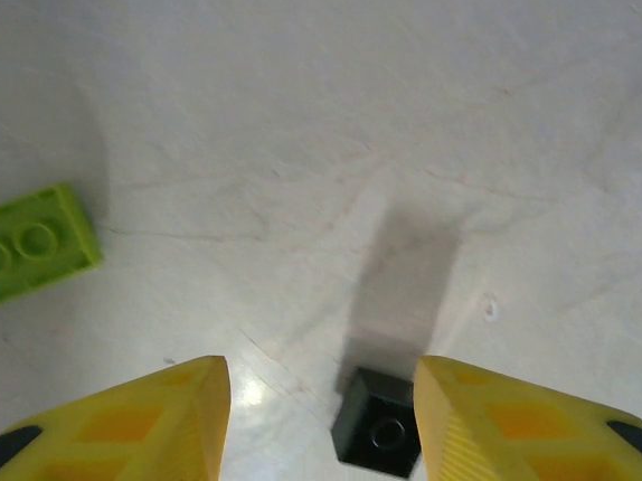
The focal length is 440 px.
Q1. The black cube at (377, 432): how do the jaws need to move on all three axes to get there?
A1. 22 mm right, then 77 mm down, then 46 mm forward

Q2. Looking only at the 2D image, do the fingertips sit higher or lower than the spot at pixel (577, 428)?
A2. Higher

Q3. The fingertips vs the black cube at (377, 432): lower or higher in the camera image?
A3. Higher

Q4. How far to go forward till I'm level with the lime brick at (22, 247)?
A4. 61 mm

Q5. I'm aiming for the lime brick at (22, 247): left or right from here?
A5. Left

